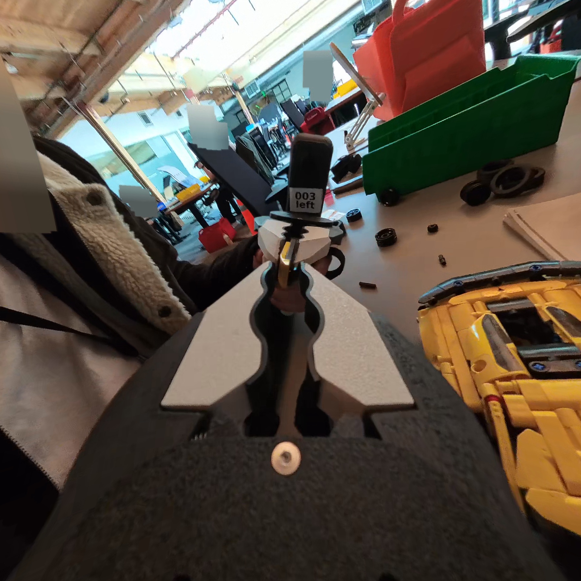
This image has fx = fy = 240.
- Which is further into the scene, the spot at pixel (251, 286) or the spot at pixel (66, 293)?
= spot at pixel (66, 293)
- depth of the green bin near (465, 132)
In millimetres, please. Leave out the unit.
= 383
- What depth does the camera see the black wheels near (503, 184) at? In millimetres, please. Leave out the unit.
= 345
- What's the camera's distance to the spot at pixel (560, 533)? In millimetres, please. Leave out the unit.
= 101
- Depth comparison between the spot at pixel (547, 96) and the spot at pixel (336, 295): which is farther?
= spot at pixel (547, 96)
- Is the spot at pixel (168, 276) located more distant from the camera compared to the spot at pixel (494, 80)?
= No
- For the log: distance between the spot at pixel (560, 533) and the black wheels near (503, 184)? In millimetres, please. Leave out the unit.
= 397
